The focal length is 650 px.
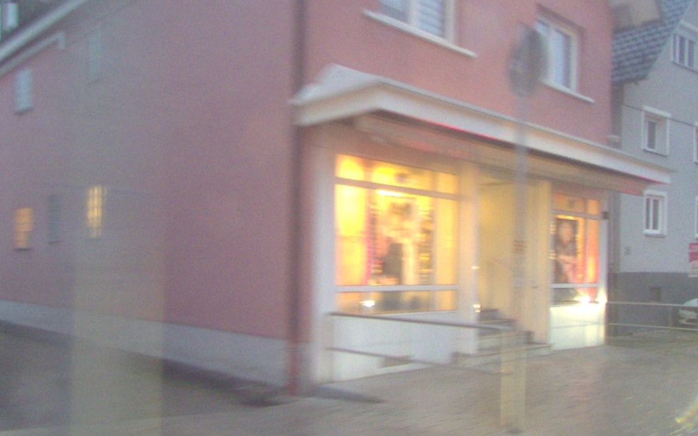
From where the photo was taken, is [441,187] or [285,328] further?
[441,187]

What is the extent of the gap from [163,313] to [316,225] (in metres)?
3.78

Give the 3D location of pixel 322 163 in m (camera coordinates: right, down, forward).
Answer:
(-0.35, -0.65, 8.25)

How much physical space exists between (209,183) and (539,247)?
20.0 feet

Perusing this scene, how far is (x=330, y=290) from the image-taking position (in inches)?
327

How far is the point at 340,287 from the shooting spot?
8446mm

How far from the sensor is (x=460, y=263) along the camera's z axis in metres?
10.4

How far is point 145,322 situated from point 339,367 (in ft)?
14.1

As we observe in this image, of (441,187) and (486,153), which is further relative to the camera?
(441,187)

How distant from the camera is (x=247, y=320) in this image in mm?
9051

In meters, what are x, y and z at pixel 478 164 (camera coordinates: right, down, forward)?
(1.91, -0.75, 10.39)

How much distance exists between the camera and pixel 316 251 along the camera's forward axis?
26.9 ft

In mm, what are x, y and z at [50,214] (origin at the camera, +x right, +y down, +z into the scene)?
(-6695, -109, 13955)

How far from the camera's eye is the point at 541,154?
10.8m

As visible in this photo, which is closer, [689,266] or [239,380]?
[239,380]

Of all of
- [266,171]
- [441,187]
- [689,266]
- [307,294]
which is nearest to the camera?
[307,294]

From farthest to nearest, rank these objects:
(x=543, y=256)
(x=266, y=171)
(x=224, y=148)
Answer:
(x=543, y=256)
(x=224, y=148)
(x=266, y=171)

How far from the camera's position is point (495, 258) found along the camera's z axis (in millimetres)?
12529

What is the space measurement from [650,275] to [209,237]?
1513cm

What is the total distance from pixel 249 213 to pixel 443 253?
3.21m

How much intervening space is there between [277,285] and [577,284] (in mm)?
7105

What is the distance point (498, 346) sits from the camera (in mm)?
10911

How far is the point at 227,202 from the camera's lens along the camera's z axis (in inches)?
373
